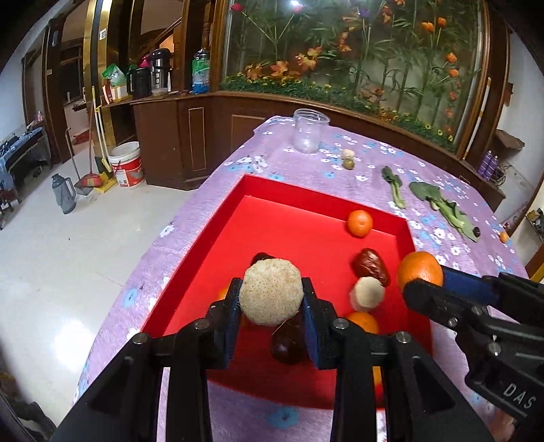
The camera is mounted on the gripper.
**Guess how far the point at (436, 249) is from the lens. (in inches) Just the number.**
10.0

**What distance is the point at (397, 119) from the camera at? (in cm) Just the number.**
104.0

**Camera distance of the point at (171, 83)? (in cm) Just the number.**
113.6

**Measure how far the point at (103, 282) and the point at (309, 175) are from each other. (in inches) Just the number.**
47.4

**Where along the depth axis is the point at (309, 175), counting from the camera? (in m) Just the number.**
0.356

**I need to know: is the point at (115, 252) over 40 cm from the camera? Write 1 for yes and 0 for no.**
1

